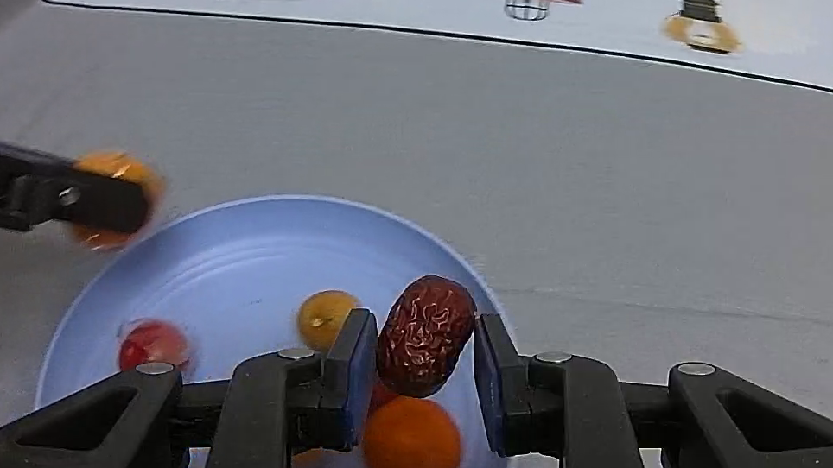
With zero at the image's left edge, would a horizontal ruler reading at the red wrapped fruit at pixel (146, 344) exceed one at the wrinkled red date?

no

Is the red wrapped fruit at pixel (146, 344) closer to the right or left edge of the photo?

left

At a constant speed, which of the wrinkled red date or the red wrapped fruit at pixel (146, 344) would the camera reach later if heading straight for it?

the red wrapped fruit

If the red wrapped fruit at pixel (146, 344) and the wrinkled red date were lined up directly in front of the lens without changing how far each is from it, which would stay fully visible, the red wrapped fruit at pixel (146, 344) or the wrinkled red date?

the wrinkled red date

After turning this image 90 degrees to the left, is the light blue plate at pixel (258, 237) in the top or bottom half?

bottom

